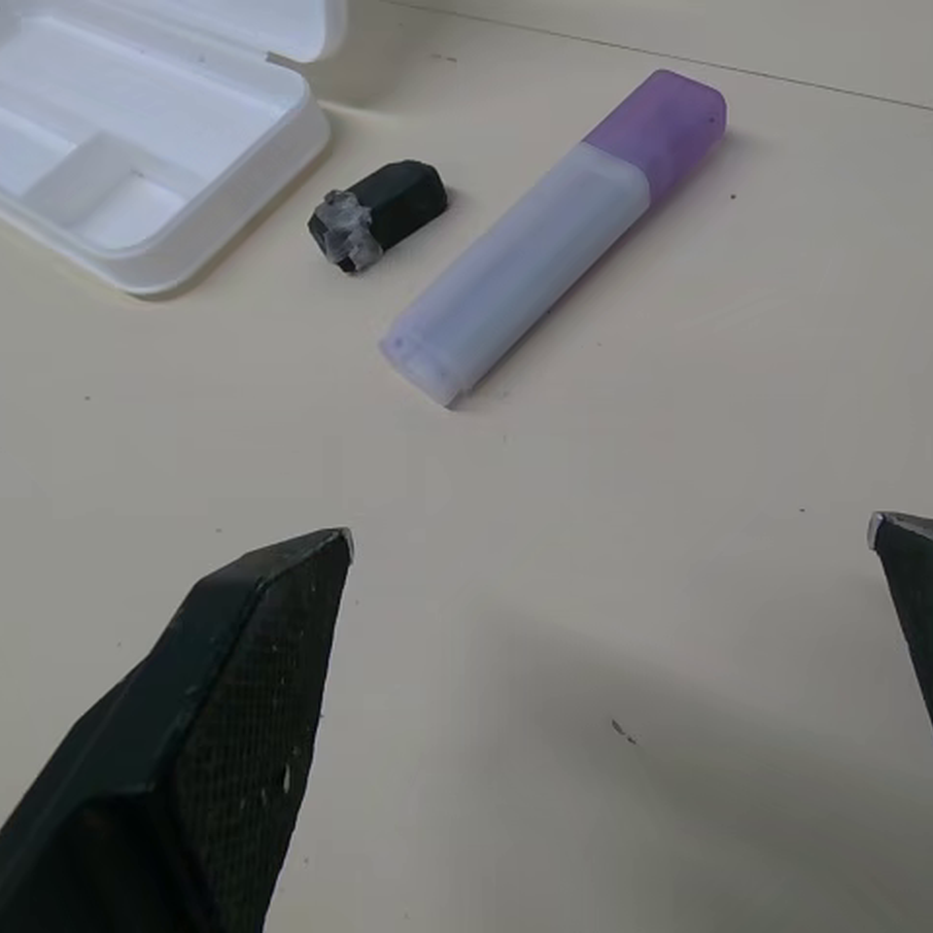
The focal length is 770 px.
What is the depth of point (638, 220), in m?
0.21
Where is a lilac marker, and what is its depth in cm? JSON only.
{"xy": [518, 271], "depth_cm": 18.7}
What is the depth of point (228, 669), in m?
0.07
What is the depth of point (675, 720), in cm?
12.9
